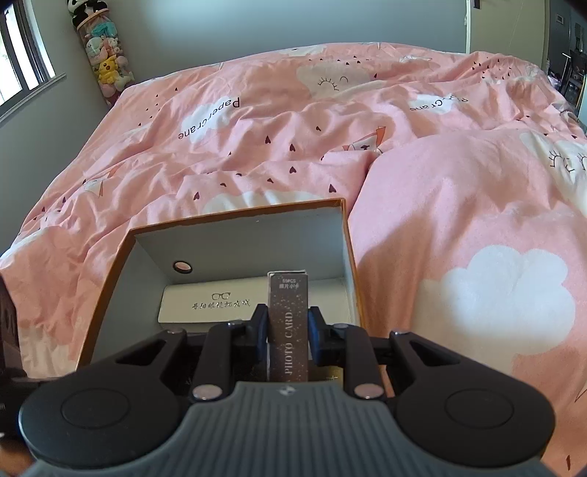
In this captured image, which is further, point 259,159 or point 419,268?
point 259,159

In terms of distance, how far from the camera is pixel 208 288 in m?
0.297

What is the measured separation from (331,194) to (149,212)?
10.51 inches

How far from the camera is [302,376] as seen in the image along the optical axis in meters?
0.124

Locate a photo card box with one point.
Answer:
(288, 323)

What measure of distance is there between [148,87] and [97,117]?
1122 millimetres

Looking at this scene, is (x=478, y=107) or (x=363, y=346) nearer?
(x=363, y=346)

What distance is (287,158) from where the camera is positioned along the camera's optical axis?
0.440 m

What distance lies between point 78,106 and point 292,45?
4.920 ft

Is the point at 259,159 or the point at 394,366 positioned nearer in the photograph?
the point at 394,366

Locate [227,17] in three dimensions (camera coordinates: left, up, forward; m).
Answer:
(0.392, 1.461, 1.267)

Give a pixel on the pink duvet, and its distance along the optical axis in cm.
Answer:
(459, 220), 20.5 cm

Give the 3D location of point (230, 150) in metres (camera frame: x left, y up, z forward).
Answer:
(0.105, 0.173, 0.467)

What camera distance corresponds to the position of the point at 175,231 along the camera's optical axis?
0.252m

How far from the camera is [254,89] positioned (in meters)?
0.536

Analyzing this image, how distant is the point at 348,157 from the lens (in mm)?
385

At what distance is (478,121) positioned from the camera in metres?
0.422

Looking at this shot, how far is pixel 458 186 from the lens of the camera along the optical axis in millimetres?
220

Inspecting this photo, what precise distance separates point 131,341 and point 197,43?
6.294ft
